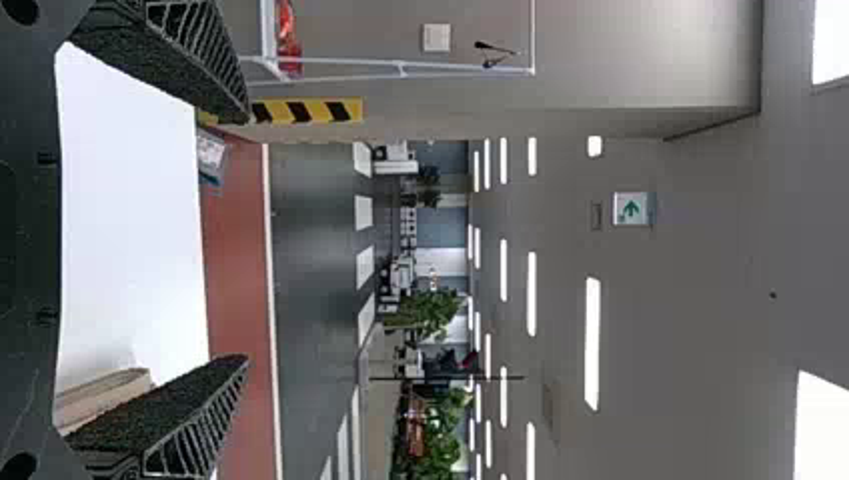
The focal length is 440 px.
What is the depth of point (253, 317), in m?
2.929
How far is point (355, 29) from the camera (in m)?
2.036
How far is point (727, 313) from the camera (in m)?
2.292
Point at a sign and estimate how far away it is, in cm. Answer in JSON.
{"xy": [631, 203], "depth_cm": 299.2}
